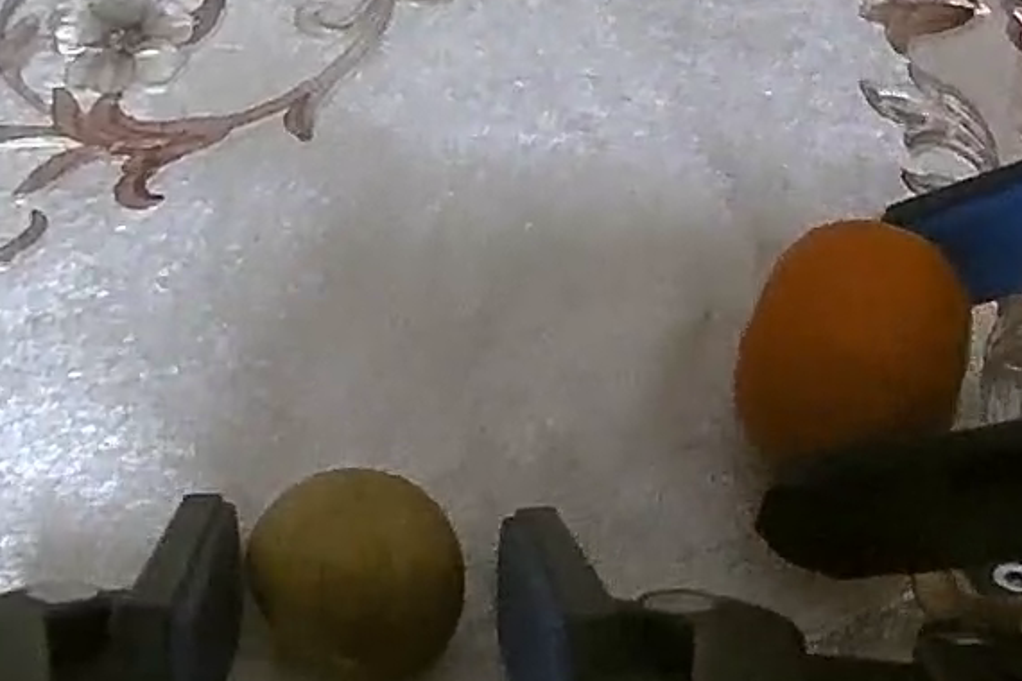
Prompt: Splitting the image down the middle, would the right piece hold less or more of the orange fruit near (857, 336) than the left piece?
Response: more

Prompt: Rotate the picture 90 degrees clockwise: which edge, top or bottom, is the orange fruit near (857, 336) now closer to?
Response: bottom

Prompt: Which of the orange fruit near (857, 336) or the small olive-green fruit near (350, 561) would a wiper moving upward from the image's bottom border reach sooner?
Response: the small olive-green fruit

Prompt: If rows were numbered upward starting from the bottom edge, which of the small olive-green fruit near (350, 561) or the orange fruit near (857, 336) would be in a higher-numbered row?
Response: the orange fruit

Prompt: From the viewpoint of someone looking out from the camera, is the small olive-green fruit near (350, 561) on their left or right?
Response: left

